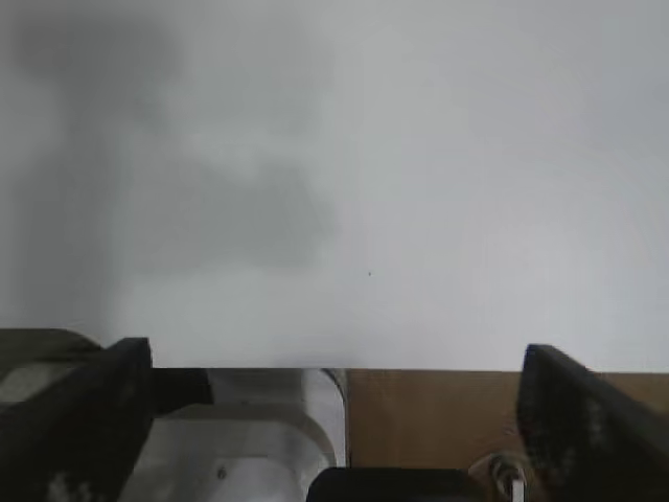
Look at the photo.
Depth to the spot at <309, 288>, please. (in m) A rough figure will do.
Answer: Approximately 0.32m.
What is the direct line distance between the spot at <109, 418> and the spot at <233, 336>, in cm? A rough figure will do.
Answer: Looks like 23cm.
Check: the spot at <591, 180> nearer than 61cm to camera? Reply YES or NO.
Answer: YES
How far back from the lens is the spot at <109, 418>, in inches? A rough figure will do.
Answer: 4in from the camera.
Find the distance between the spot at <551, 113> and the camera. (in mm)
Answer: I'd estimate 346mm.
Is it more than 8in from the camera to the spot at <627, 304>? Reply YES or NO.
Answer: YES
